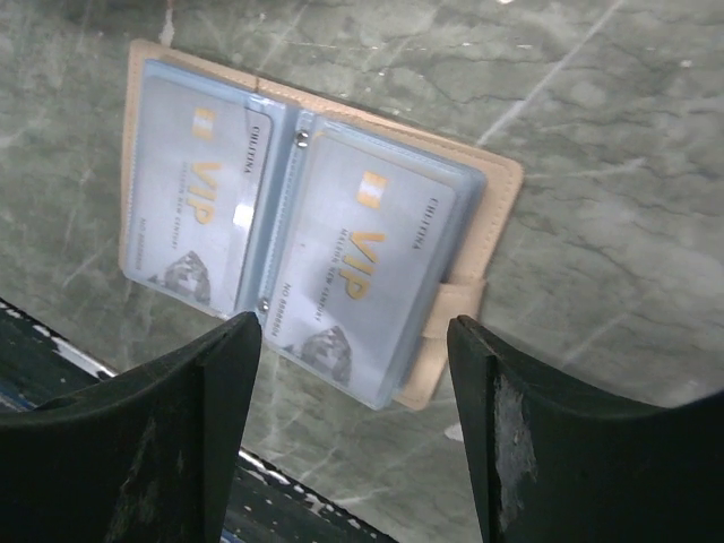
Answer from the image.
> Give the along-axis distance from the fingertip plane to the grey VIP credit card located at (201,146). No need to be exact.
Approximately 67 millimeters
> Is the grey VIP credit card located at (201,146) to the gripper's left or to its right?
Left
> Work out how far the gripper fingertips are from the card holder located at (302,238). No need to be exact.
Approximately 42 millimeters
